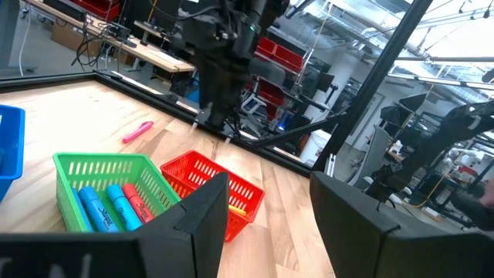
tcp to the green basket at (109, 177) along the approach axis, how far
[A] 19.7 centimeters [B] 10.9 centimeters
[A] 19.7 centimeters

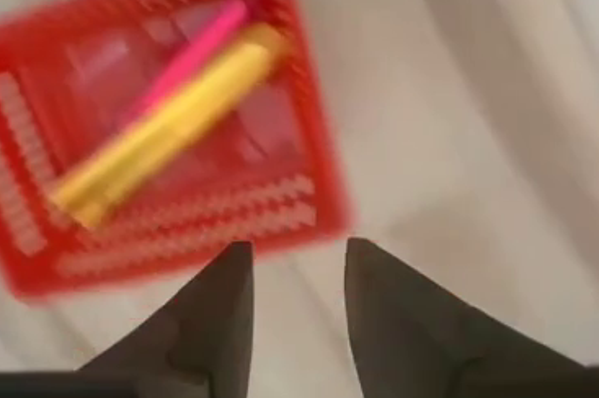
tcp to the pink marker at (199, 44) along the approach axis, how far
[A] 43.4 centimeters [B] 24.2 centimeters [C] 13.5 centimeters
[C] 13.5 centimeters

